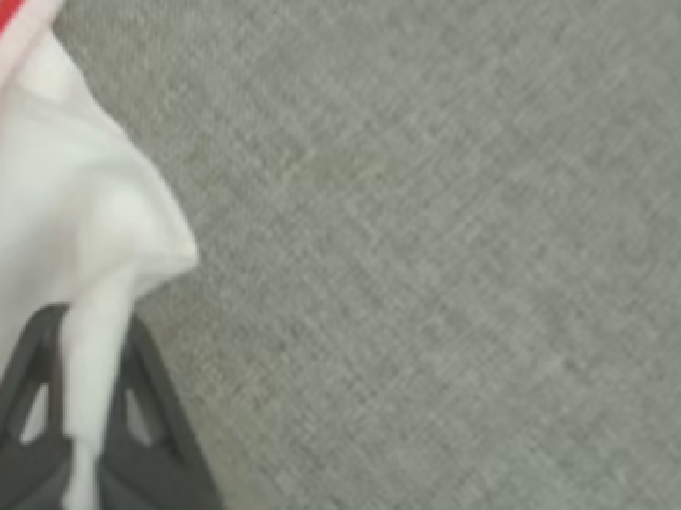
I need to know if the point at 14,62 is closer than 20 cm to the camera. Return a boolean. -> true
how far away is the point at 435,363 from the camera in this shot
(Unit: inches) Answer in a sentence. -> The point at 435,363 lies at roughly 5.6 in from the camera.
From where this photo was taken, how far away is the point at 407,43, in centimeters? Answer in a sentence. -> The point at 407,43 sits 15.0 cm from the camera.
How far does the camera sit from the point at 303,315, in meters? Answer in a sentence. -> From the lens, the point at 303,315 is about 0.137 m away.
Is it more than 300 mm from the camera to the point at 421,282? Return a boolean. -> false
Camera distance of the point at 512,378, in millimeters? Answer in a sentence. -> The point at 512,378 has a depth from the camera of 147 mm.
